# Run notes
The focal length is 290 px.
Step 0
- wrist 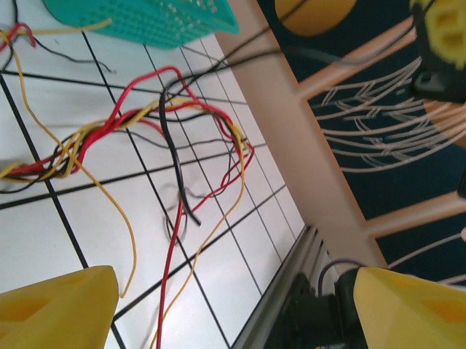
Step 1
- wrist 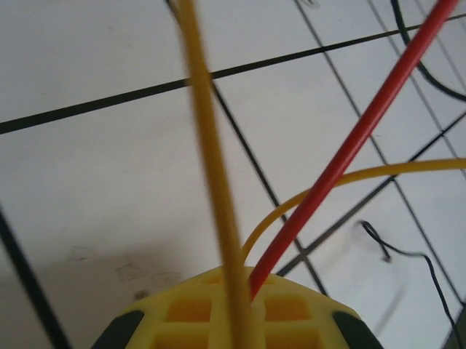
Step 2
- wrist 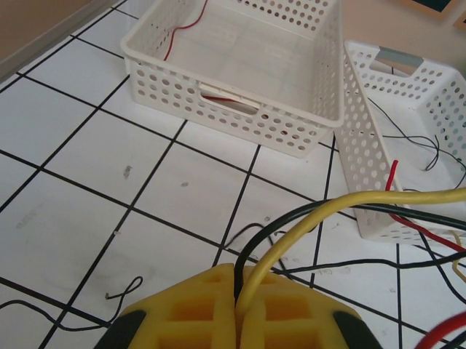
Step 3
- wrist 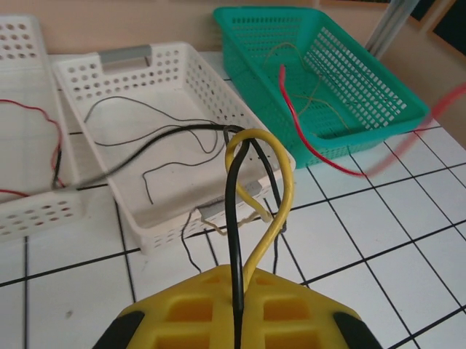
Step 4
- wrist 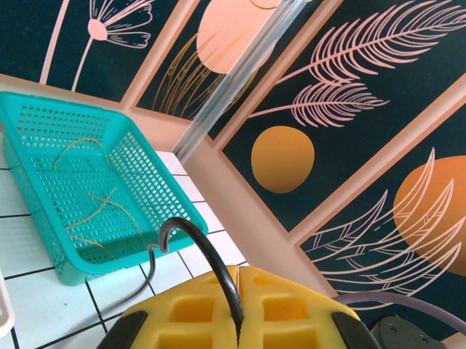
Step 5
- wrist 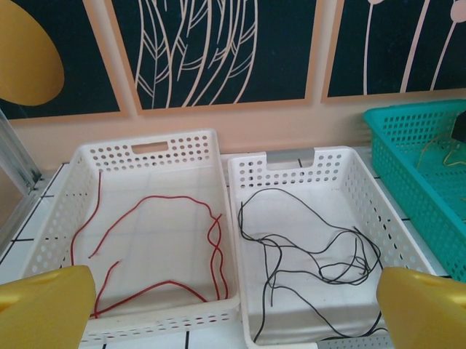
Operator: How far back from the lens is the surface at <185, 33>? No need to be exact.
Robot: 458mm.
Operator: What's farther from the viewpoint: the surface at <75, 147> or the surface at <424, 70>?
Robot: The surface at <75, 147>.
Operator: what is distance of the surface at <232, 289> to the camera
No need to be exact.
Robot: 379mm.
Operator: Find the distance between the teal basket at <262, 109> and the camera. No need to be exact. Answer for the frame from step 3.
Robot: 478mm.
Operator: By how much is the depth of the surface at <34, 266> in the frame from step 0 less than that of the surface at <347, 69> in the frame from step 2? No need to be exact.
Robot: 220mm.
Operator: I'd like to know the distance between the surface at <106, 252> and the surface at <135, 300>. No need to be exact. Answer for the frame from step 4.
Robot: 95mm.
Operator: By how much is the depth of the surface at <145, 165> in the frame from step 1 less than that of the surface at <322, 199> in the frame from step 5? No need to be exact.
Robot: 378mm.
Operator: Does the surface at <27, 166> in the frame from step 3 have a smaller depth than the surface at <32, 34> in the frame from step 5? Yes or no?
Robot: Yes.
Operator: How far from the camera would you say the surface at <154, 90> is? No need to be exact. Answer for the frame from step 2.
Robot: 333mm.
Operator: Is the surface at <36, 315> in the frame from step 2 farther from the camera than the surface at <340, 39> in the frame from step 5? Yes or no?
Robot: No.
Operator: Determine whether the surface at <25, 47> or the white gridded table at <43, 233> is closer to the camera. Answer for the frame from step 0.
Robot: The white gridded table at <43, 233>.
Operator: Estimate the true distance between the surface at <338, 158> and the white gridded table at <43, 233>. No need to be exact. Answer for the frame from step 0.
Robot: 596mm.
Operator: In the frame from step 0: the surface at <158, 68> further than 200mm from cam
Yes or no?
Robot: Yes.
